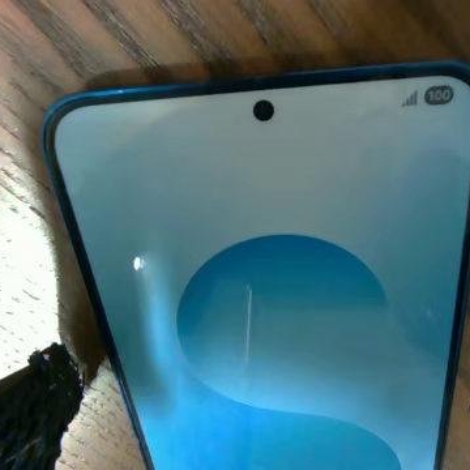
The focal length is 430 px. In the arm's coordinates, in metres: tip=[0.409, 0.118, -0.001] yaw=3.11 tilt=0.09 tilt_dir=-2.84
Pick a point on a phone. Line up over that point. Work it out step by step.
Phone: at (270, 196)
Going straight down, the gripper lands at: (271, 380)
Offset right in the picture ≈ 0.000 m
Offset up in the picture ≈ 0.044 m
Picture right, in the arm's axes = (cos(yaw), sin(yaw)) = (cos(3.11), sin(3.11)) = (-1.000, 0.032)
Picture up, in the arm's axes = (-sin(yaw), cos(yaw)) = (-0.032, -1.000)
Move = offset right × picture right + offset up × picture up = 0.000 × (-1.000, 0.032) + 0.044 × (-0.032, -1.000) = (-0.001, -0.044) m
New position = tip + move = (0.409, 0.118) + (-0.001, -0.044) = (0.408, 0.074) m
Distance to move = √((-0.001)² + (-0.044)²) = 0.044 m
Lined up before the move (within 0.02 m)? 0.044 ≥ 0.02, so no
